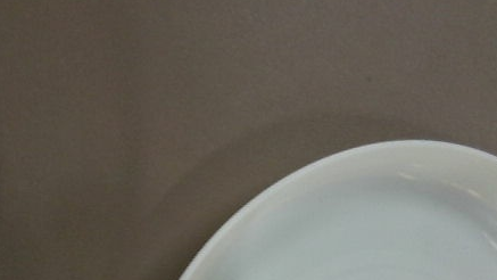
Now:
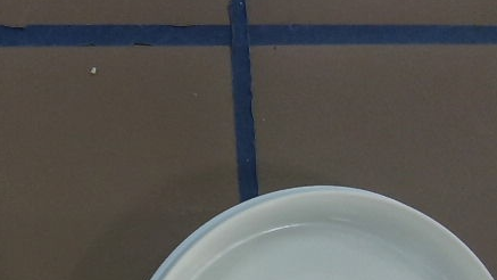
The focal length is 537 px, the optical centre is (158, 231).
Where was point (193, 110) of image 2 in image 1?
out of view
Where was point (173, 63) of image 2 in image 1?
out of view
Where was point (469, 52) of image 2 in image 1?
out of view
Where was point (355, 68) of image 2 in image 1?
out of view
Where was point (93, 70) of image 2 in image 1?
out of view
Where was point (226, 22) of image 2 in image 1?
out of view
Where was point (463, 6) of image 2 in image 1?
out of view
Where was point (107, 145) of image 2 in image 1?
out of view
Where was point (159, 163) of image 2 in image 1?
out of view
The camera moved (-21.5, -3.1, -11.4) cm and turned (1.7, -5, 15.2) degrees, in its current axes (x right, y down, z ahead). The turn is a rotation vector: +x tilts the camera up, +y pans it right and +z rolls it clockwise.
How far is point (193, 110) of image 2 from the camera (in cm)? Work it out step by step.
Match in image 1: out of view, so can't triangulate
Depth by eye ≈ 24.4 cm
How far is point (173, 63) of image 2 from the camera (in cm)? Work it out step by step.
Match in image 1: out of view, so can't triangulate
Depth by eye ≈ 24.3 cm
